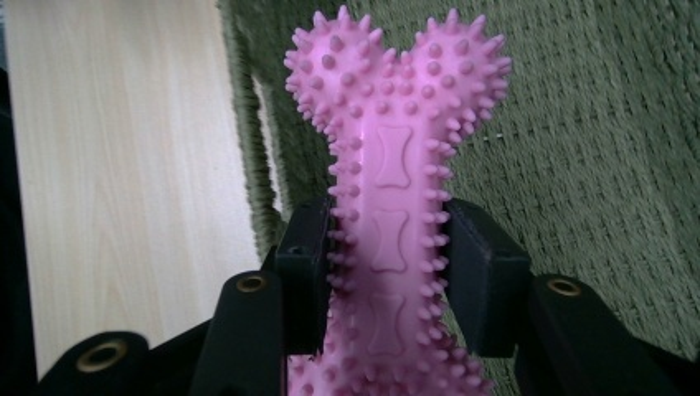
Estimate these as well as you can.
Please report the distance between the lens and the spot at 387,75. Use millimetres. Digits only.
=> 79
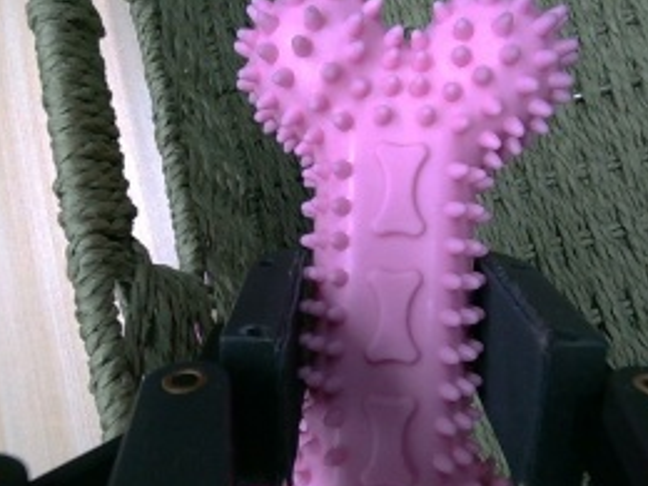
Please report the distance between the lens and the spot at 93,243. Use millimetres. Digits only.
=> 97
